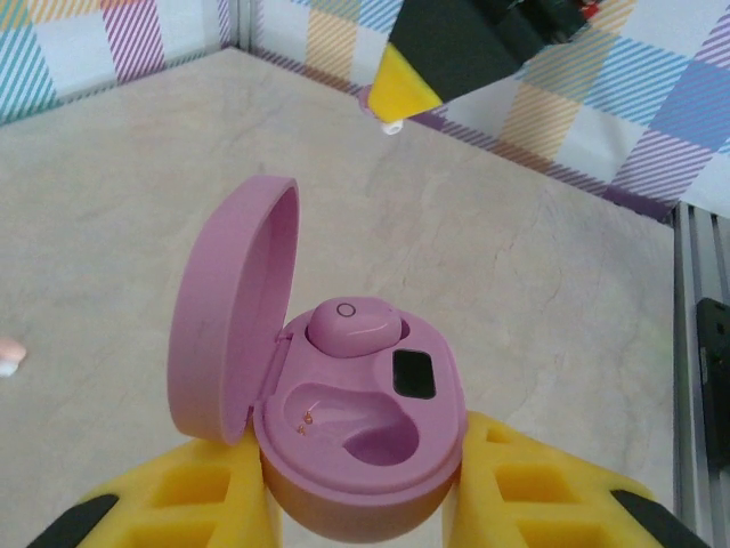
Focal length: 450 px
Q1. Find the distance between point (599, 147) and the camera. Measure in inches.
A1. Roughly 24.6 in

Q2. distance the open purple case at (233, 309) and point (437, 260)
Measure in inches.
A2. Roughly 15.6 in

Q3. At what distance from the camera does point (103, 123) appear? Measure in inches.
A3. Roughly 20.3 in

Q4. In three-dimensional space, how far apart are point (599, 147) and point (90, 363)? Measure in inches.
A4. Roughly 25.9 in

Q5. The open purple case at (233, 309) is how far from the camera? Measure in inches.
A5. Roughly 2.3 in

